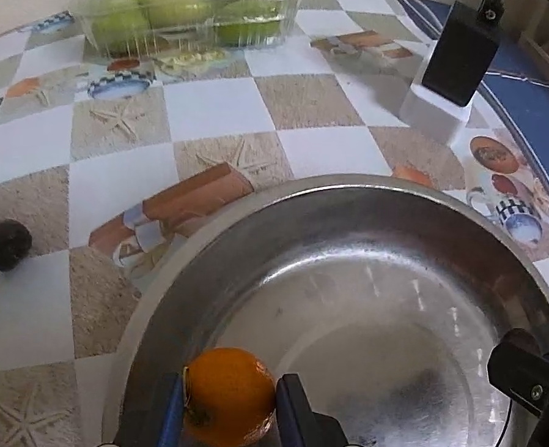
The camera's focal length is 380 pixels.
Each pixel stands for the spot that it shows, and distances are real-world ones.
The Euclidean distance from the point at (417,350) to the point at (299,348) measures 6.3 cm.
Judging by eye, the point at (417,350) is 17.5 cm from the camera.
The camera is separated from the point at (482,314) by 18.7 cm.
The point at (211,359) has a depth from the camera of 11.8 cm.
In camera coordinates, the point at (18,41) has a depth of 29.6 cm.
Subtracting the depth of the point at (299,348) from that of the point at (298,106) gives 8.9 cm.
